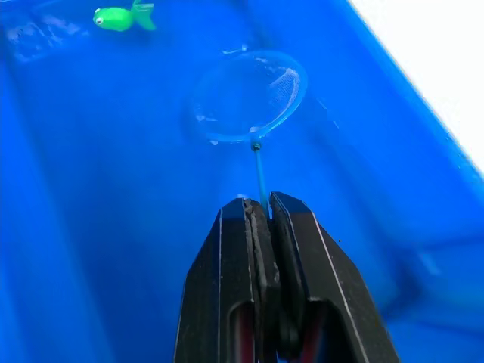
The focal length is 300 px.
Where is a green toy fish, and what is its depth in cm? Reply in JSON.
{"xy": [118, 19], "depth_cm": 18.2}
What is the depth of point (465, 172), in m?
0.101
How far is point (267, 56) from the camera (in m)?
0.169
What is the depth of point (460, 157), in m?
0.105
